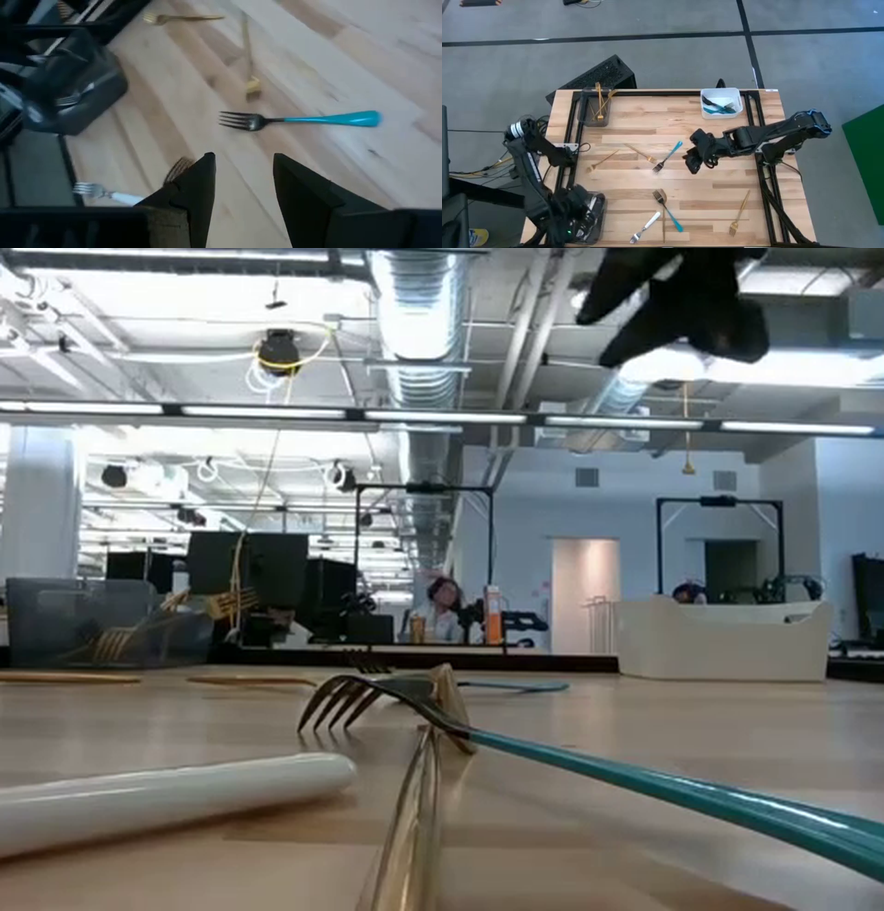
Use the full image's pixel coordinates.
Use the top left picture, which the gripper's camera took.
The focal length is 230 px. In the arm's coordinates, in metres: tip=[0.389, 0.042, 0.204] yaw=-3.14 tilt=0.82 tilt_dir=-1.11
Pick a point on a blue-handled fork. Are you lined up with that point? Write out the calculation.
Blue-handled fork: at (303, 120)
Going straight down, the gripper lands at: (303, 190)
Error right in the image ~ 0.011 m
Error up in the image ~ 0.090 m
Image right, in the arm's axes = (cos(yaw), sin(yaw)) = (cos(-3.14), sin(-3.14)) = (-1.000, -0.002)
Image up, in the arm's axes = (-sin(yaw), cos(yaw)) = (0.002, -1.000)
Move = error right * image right + error up * image up = 0.011 * (-1.000, -0.002) + 0.090 * (0.002, -1.000) = (-0.011, -0.090) m
New position = tip + move = (0.389, 0.042) + (-0.011, -0.090) = (0.378, -0.048) m
Distance to move = sqrt((-0.011)**2 + (-0.090)**2) = 0.091 m
Lined up (within 0.02 m)? 0.091 >= 0.02, so no
